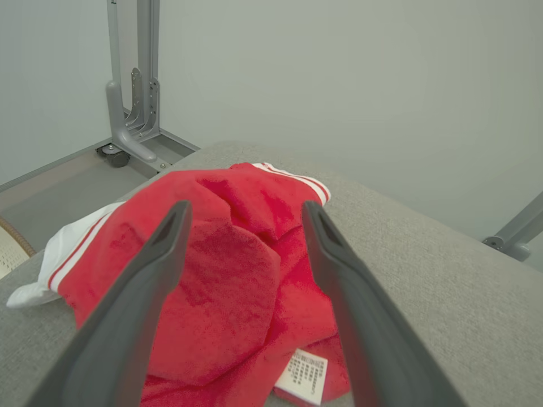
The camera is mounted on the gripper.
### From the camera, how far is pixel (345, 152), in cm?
61.9 cm

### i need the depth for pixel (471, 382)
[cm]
20.5 cm

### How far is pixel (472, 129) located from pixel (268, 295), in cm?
53.5 cm

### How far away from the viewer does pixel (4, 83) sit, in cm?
44.3 cm

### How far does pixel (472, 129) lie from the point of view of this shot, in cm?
51.3 cm

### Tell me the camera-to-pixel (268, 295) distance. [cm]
15.2 cm

